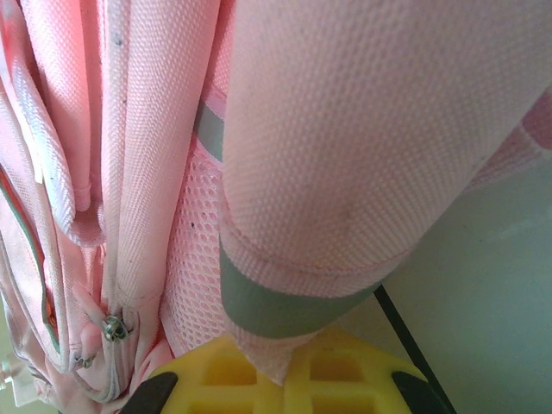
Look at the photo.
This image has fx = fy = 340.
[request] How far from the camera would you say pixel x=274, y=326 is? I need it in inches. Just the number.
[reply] 2.4
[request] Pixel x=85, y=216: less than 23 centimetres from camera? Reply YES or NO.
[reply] YES
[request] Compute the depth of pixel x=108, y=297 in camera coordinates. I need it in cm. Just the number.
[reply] 12.4
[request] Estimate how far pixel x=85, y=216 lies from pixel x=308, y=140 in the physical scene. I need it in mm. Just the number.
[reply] 94
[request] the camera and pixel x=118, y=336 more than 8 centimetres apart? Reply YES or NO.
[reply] YES
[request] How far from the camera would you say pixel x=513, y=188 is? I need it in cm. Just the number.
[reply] 6.7
